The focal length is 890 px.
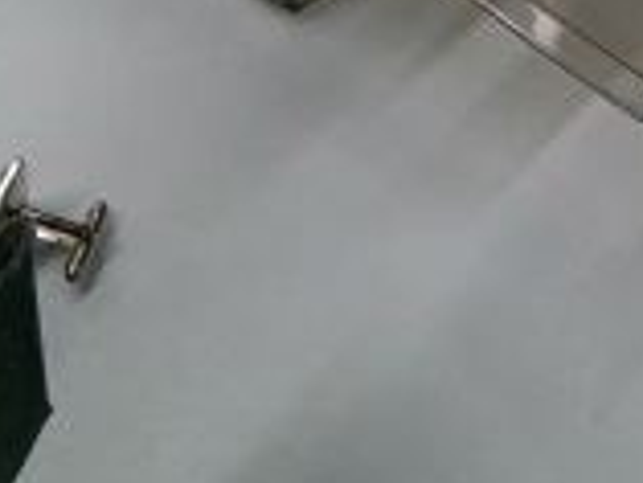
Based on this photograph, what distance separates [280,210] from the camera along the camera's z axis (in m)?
0.17

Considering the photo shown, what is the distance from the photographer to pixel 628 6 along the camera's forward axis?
130mm

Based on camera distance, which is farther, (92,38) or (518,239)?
(92,38)

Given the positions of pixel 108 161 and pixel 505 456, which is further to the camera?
pixel 108 161

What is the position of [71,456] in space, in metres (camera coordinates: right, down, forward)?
(-0.041, 0.035, 0.148)

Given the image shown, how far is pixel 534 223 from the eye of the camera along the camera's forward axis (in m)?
0.17

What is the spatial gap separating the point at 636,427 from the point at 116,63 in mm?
125

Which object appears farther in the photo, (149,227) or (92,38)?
(92,38)

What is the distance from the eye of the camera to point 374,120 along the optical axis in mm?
180

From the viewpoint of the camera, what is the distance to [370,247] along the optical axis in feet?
0.54

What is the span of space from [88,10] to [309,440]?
0.11m

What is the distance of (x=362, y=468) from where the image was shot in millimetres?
145

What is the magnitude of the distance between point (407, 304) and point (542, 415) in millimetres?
30

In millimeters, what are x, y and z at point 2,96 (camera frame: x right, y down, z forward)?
(-67, -31, 186)

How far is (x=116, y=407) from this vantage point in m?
0.15

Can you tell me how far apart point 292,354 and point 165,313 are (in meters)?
0.02

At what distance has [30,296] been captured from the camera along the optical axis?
9.2cm

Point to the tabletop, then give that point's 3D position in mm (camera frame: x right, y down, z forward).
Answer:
(374, 329), at (9, 15, 157)
